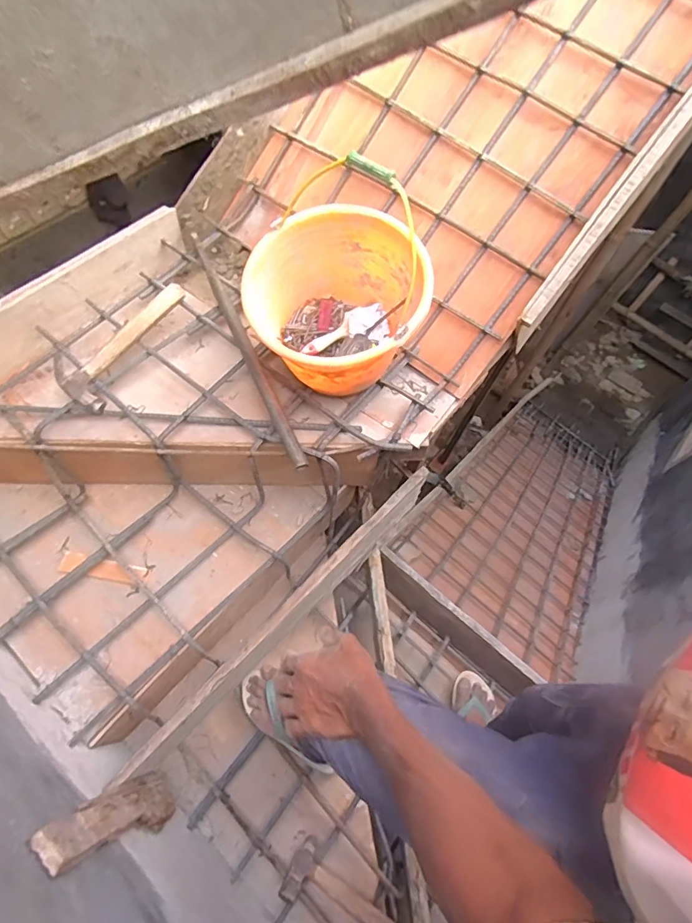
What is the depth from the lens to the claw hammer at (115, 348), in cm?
93.1
